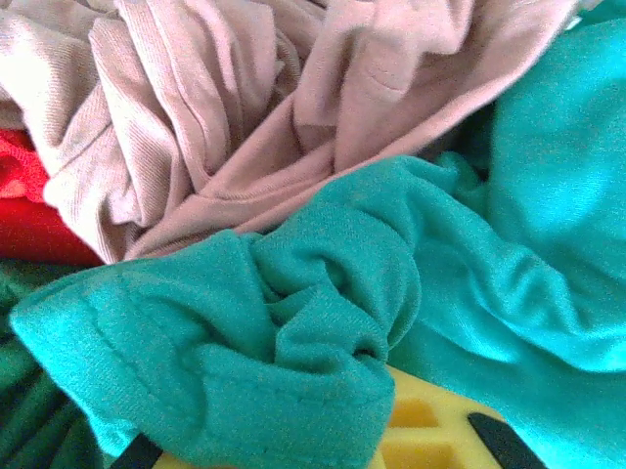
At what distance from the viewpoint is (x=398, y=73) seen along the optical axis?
93 mm

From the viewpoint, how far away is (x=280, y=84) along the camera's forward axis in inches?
5.29

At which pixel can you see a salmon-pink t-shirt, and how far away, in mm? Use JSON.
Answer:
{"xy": [245, 107], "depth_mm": 127}

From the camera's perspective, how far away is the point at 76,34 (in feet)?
0.340

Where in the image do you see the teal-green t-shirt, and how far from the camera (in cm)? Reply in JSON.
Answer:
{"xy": [293, 332], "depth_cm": 6.7}

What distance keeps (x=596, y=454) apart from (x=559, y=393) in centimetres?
1.4

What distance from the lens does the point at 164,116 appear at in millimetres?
103

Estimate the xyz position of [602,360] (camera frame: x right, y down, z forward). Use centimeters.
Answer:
(6.4, 2.8, 8.5)

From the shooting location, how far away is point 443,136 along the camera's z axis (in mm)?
111

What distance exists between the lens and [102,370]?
5.9 centimetres

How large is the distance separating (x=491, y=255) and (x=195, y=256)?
0.213 feet

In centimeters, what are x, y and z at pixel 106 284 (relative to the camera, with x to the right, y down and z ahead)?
(-3.5, 0.8, 6.3)

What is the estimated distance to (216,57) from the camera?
115 millimetres

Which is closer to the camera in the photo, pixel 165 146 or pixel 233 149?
pixel 165 146

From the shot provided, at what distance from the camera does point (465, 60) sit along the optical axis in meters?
0.110

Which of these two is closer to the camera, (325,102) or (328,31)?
(328,31)

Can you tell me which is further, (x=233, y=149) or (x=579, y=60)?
(x=233, y=149)

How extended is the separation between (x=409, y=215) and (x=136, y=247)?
0.242ft

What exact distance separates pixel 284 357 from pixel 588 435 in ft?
0.257
